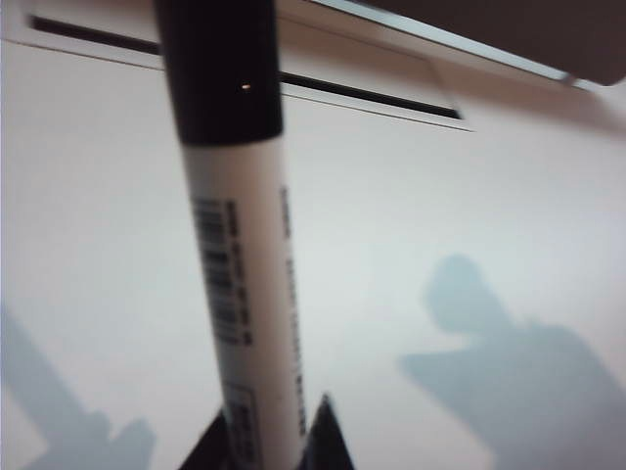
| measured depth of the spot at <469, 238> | 34.9 cm |
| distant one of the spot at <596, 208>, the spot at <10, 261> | the spot at <596, 208> |
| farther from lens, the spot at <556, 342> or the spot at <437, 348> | the spot at <556, 342> |
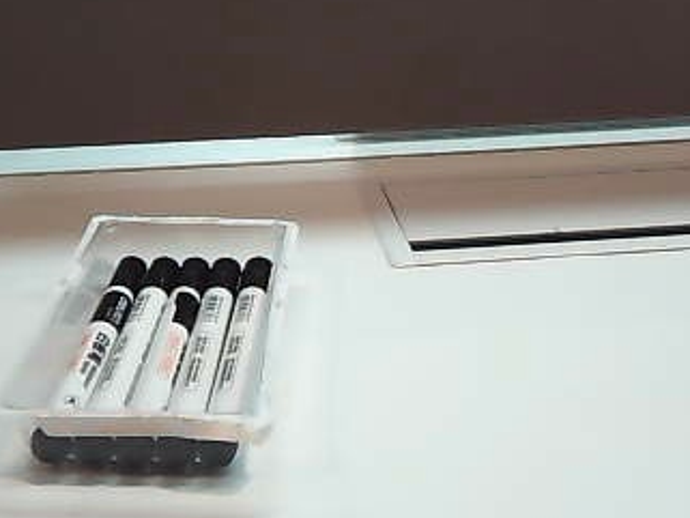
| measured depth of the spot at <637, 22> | 61.6 cm |
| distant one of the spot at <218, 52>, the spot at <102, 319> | the spot at <218, 52> |
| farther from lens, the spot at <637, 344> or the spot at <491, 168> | the spot at <491, 168> |
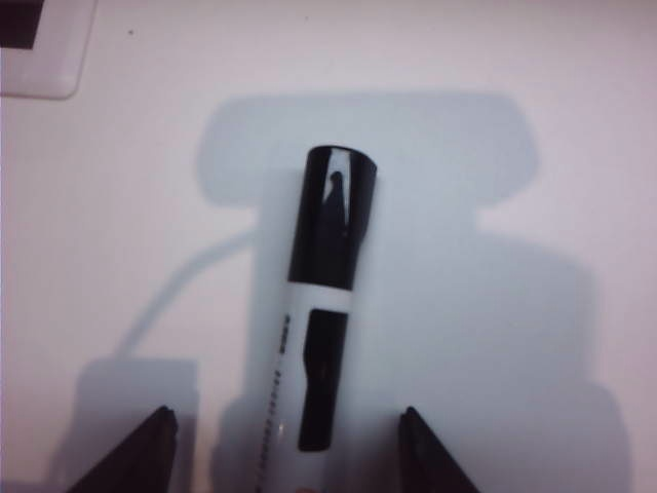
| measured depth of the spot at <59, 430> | 12.0 cm |
